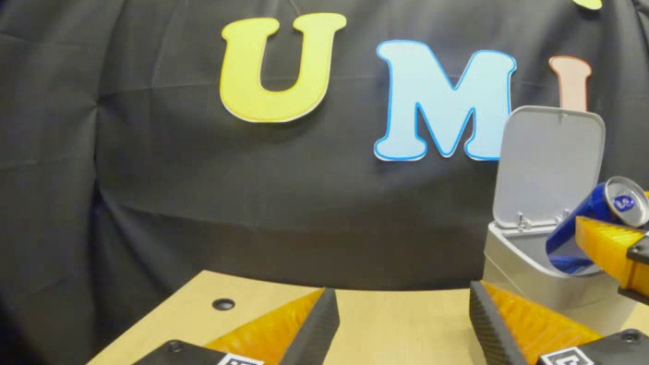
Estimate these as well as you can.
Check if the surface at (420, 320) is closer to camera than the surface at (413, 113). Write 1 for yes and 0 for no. 1
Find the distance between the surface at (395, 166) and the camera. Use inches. about 28.0 inches
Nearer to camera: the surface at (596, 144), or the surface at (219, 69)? the surface at (596, 144)
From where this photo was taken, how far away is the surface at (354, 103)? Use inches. about 27.9 inches
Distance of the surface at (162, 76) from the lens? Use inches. about 30.9 inches
